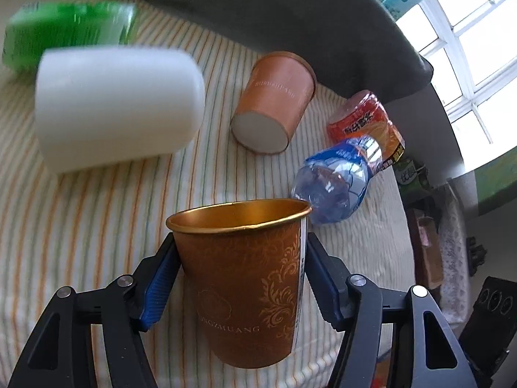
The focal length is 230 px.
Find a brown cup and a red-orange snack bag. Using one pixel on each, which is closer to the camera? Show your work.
Brown cup: at (279, 90), depth ≈ 18.1 cm
Red-orange snack bag: at (363, 115), depth ≈ 25.0 cm
Depths: 18.1 < 25.0
Closer: brown cup
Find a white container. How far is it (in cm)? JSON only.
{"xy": [107, 105], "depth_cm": 9.0}
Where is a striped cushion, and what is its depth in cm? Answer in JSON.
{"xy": [58, 241], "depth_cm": 10.0}
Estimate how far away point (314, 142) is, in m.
0.276
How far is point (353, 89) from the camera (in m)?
0.409
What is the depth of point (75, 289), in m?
0.094
